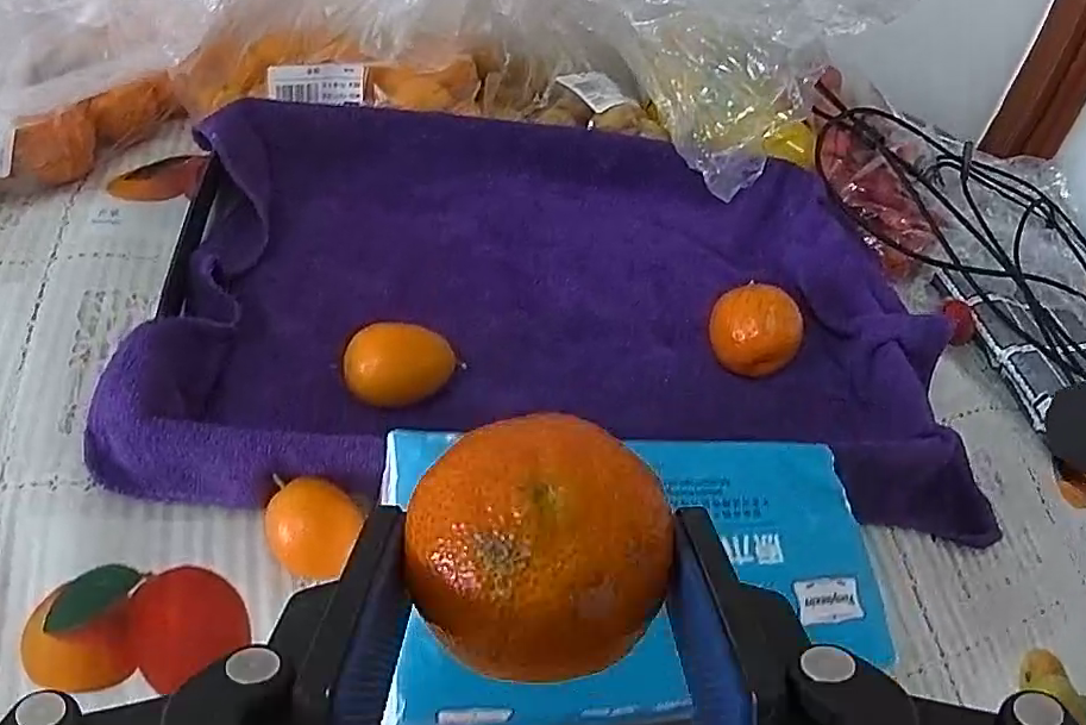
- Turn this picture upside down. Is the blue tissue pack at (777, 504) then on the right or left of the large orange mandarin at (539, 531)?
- Left
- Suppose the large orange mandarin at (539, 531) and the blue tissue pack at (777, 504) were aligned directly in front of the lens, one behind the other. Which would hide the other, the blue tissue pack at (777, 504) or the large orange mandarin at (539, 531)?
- The large orange mandarin
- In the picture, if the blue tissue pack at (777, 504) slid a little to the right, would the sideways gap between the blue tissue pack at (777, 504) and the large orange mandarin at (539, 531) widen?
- Yes
